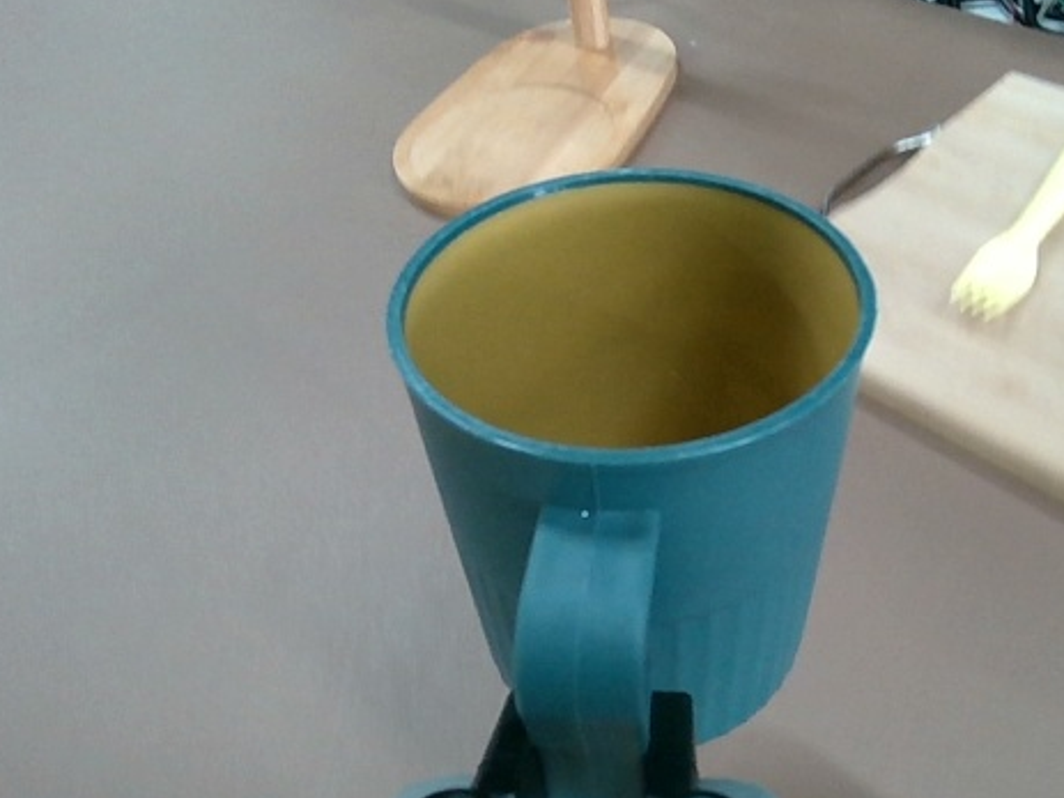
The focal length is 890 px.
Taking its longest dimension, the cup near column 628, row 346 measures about 4 in.
